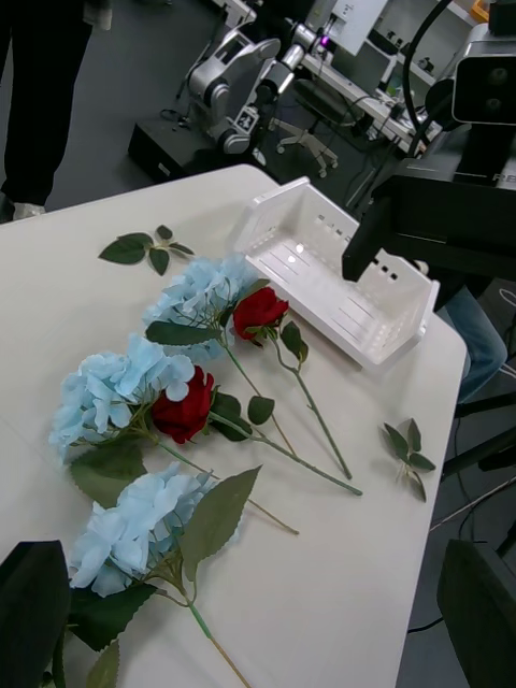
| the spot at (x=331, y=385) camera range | 691 mm. |
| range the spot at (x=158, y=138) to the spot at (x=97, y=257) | 1869 mm. |
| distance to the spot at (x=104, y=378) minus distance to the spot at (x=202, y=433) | -100 mm. |
